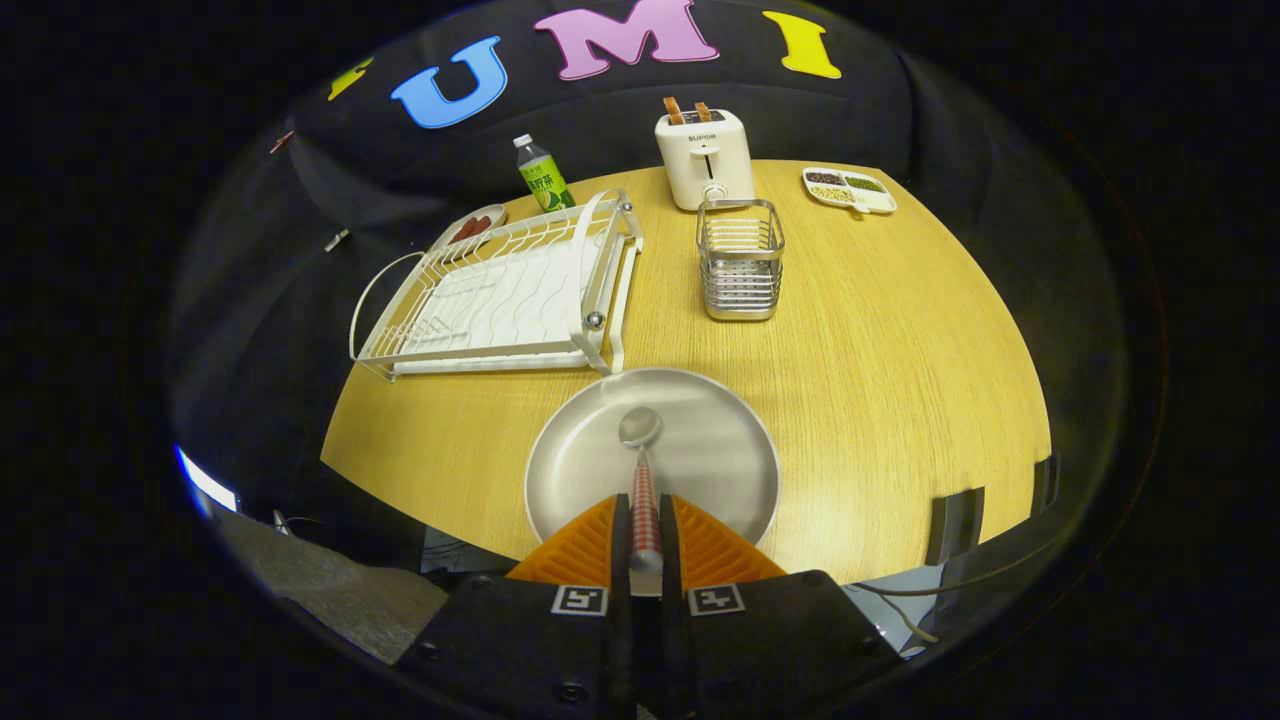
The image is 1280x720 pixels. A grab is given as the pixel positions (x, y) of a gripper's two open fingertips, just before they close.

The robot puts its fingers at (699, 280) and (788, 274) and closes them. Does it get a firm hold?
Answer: Yes

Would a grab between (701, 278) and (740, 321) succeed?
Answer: No

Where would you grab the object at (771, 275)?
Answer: [[690, 251], [791, 247]]

